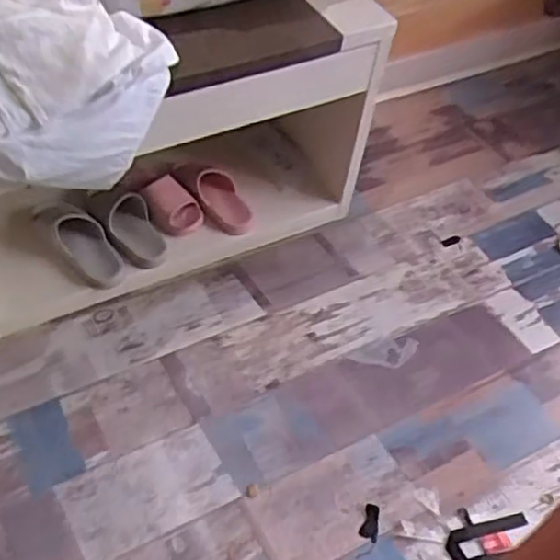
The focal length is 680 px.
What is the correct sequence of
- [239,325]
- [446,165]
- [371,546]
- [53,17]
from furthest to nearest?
[446,165]
[239,325]
[371,546]
[53,17]

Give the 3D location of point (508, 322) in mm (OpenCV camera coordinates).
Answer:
(490, 94, 1493)

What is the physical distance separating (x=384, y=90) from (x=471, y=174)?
0.314 m

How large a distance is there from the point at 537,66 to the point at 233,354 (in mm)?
1326

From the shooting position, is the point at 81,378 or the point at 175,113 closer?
the point at 175,113

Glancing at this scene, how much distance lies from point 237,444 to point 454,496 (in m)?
0.401

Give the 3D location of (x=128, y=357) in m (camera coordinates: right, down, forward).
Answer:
(-0.300, 0.153, 1.316)

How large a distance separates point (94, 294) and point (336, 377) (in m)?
0.511

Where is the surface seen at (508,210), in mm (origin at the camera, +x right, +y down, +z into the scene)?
(561, -168, 1732)

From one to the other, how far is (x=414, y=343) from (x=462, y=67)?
0.931 meters

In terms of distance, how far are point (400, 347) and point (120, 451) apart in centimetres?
59.9

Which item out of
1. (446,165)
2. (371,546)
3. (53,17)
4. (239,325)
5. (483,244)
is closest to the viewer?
(53,17)

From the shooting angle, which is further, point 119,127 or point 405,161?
point 405,161

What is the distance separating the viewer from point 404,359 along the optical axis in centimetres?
138.1

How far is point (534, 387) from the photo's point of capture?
1.386 meters

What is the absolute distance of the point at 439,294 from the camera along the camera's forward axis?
1517 millimetres

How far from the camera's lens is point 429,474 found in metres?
1.228

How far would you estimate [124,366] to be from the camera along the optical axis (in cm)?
129.9

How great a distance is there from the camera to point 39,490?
1108 millimetres

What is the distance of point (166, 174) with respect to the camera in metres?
1.455

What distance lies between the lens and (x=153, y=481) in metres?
1.157

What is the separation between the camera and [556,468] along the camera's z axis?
4.121 feet
